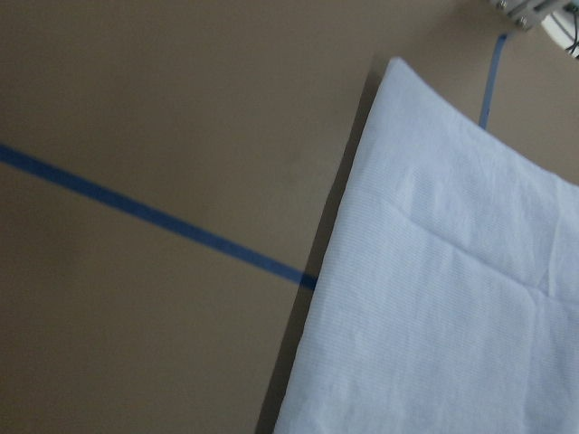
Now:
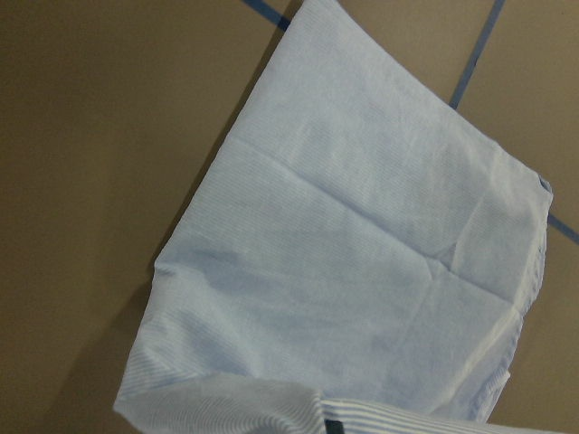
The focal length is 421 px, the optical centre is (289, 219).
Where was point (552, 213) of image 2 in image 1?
out of view
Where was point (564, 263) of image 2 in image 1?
out of view
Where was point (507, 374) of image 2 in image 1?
out of view
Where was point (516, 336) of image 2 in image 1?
out of view
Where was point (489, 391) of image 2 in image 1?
out of view
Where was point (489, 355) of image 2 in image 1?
out of view
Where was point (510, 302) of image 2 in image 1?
out of view
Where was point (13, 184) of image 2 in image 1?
out of view
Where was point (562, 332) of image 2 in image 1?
out of view
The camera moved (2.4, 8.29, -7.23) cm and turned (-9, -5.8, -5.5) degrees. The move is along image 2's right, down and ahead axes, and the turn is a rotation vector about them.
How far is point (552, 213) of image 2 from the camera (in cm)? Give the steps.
In image 1: out of view, so can't triangulate
Depth: about 44.5 cm
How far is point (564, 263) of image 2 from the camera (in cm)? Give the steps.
In image 1: out of view, so can't triangulate
Depth: about 45.5 cm
